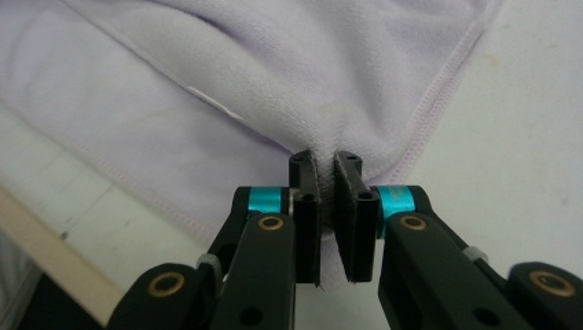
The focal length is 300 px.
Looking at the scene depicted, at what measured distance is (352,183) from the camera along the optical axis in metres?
0.081

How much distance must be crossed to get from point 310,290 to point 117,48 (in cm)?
18.6

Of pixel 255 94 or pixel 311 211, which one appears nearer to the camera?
pixel 311 211

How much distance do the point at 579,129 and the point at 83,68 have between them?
0.888ft

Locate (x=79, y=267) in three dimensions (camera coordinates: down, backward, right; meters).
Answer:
(0.042, -0.120, -0.086)

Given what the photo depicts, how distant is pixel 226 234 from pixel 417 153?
96 millimetres

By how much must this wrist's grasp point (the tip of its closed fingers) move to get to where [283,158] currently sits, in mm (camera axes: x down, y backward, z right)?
(-9, -10, -12)

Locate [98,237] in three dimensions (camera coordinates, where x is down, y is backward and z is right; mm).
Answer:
(31, -126, -82)

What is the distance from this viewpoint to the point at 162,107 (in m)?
0.162

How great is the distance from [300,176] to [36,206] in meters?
0.130

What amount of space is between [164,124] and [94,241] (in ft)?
0.210

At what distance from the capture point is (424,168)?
5.14 inches

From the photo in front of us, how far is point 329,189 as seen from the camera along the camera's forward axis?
101 millimetres

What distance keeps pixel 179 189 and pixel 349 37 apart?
11.7 centimetres

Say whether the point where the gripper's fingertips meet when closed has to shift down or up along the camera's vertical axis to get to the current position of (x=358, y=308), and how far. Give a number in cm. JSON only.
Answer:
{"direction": "down", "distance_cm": 4.5}

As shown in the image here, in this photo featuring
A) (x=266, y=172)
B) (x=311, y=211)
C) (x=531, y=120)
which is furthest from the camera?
(x=531, y=120)

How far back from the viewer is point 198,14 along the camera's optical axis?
0.573ft

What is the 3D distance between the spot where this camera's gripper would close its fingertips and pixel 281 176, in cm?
1.4

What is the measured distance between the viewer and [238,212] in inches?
3.11

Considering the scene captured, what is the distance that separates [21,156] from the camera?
152mm

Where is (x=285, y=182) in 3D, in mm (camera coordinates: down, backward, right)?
(7, -115, -2)

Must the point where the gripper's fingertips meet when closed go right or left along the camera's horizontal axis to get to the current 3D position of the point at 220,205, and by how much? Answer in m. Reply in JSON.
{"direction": "left", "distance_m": 0.038}

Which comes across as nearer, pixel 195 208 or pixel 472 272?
pixel 472 272

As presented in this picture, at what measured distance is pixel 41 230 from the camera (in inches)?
5.11

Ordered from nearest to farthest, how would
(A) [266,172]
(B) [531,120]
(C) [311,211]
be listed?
(C) [311,211]
(A) [266,172]
(B) [531,120]

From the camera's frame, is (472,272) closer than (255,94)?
Yes

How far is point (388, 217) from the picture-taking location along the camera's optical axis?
0.071 meters
